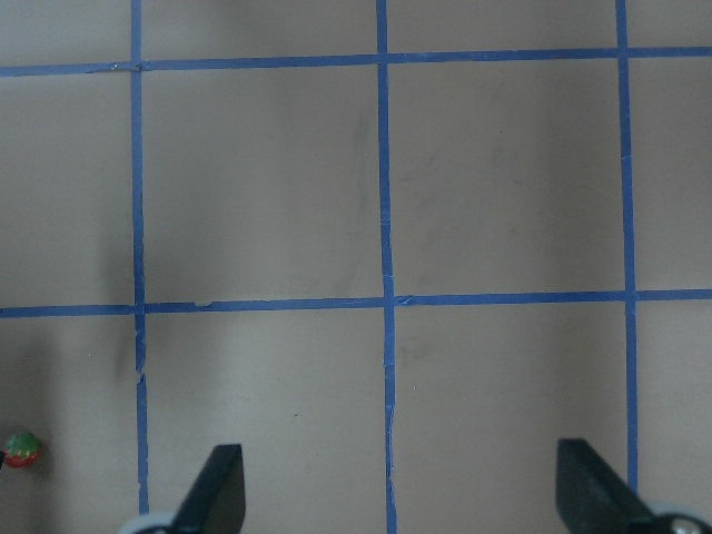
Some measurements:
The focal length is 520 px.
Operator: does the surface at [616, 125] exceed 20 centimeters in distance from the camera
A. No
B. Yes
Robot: B
